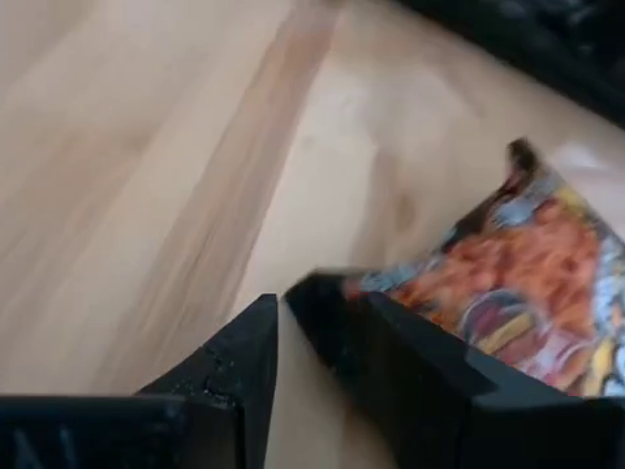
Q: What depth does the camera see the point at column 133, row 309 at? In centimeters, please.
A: Estimated at 11 cm.
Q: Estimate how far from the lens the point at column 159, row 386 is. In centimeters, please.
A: It's about 6 cm away.
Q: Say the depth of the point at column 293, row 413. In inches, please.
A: Somewhere near 4 in.
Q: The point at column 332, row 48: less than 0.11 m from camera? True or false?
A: False
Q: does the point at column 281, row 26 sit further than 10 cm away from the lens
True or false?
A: True
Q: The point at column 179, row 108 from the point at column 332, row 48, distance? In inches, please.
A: Roughly 4 in in a straight line.
